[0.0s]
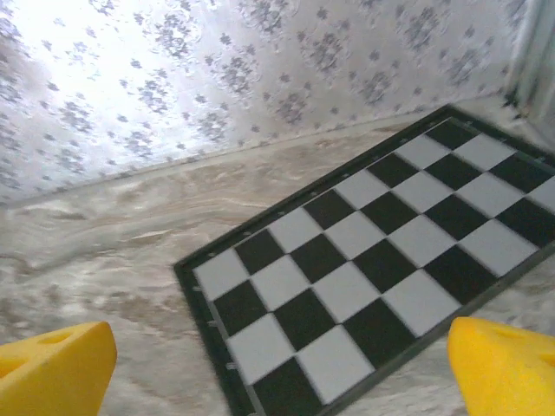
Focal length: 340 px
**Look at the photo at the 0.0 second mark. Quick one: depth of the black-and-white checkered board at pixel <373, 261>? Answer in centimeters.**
28.4cm

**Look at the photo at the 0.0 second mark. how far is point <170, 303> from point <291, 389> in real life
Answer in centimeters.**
16.9cm

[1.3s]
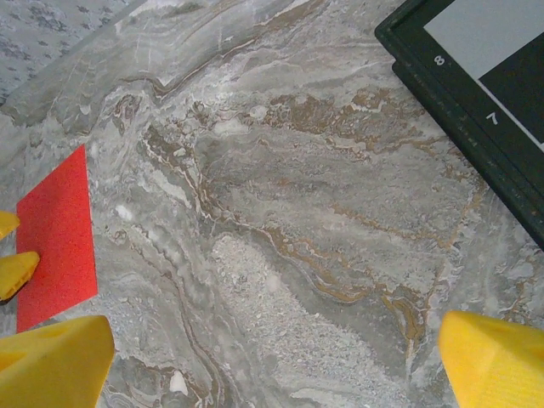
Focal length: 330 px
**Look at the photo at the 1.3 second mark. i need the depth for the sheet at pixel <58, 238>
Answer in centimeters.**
42.3cm

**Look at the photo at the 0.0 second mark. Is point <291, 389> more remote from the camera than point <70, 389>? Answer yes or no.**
Yes

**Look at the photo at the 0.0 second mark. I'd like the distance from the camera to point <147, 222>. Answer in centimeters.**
43.8cm

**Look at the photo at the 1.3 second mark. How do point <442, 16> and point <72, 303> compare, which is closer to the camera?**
Point <442, 16>

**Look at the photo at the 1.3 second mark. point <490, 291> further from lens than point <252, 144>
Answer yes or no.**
No

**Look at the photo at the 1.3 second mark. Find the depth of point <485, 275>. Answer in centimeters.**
17.1cm

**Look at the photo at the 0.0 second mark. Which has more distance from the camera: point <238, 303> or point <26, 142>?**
Point <26, 142>

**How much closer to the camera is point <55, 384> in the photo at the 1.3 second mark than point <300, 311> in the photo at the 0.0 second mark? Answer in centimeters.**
19.9cm

